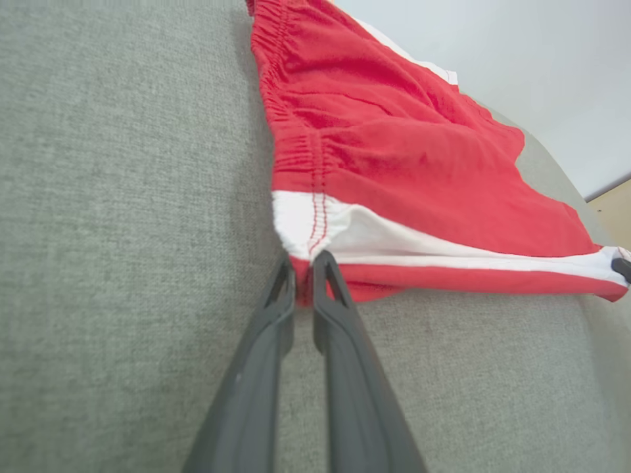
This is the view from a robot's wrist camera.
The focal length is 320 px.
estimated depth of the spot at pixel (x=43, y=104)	93mm
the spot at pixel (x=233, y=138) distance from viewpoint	129mm
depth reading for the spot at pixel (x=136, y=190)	98mm
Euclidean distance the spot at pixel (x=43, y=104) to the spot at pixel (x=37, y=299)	63mm
